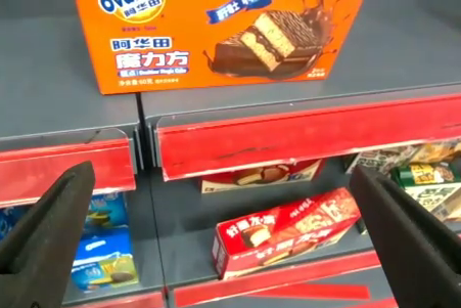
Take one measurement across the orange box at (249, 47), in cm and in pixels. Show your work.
Actual span: about 18.3 cm
Opposite edges: (88, 47), (339, 47)
Apparent span = 339 - 88 = 251 px
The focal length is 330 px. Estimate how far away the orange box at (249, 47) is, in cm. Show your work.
Distance from the camera = focal length * actual span / apparent span = 330 * 18.3 / 251 = 24.1 cm
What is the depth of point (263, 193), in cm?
69.4
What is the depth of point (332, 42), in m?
0.247
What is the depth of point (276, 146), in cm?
27.1
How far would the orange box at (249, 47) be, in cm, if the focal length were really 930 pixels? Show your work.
Distance from the camera = focal length * actual span / apparent span = 930 * 18.3 / 251 = 67.8 cm
